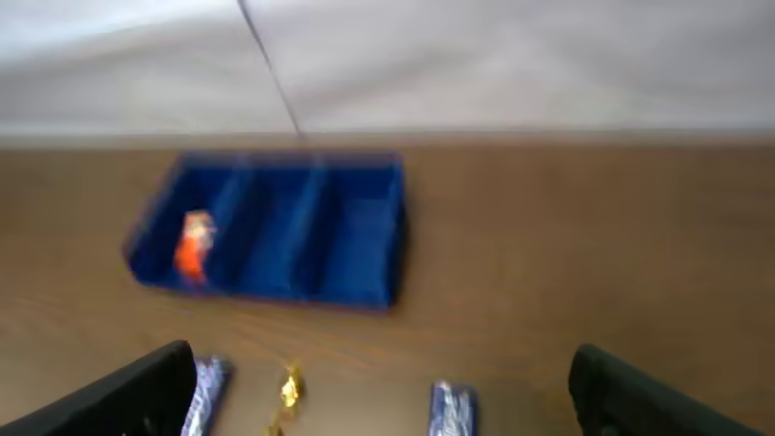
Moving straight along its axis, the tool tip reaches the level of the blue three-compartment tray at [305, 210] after 31.8 centimeters.
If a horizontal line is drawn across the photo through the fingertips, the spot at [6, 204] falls above it.
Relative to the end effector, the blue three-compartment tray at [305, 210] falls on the left.
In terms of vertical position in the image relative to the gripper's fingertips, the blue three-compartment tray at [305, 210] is further up.
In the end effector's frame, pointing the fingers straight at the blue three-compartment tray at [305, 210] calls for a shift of 9.4 centimeters left and 12.3 centimeters down.
